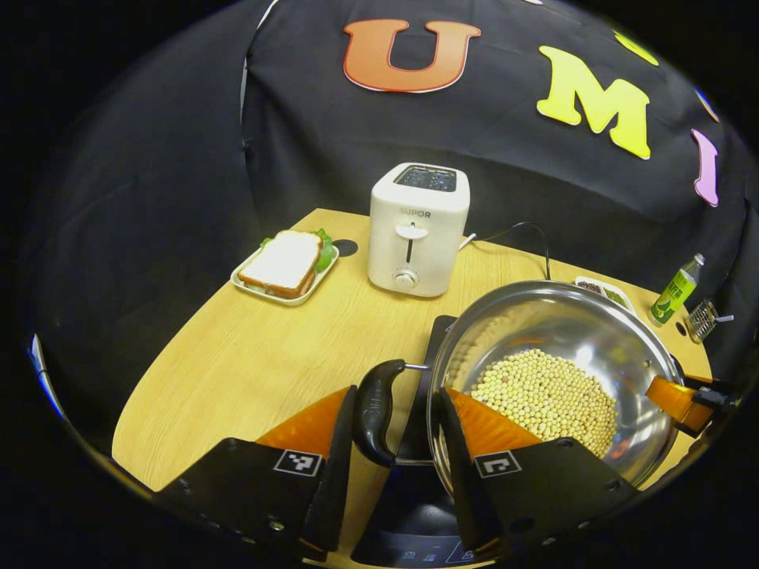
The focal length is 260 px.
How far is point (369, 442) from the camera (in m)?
0.100
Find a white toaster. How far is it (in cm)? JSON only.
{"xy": [420, 194], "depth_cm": 27.0}
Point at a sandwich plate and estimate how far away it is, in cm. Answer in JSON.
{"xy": [238, 283], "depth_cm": 29.2}
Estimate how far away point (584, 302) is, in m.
0.211
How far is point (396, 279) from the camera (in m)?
0.327
